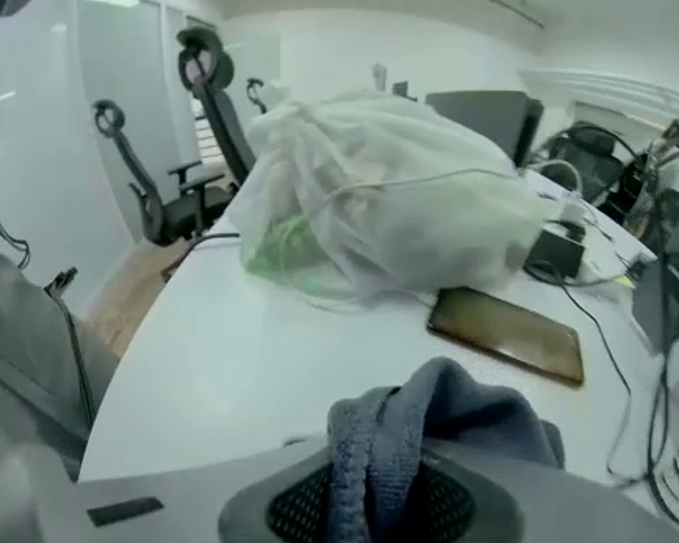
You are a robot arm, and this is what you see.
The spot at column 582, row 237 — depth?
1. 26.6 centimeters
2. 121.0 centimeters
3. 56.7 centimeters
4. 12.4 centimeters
1. 26.6 centimeters
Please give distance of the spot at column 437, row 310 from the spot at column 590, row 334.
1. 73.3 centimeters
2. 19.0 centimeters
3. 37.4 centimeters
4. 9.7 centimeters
2. 19.0 centimeters
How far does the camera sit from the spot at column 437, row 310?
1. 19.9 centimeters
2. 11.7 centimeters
1. 19.9 centimeters
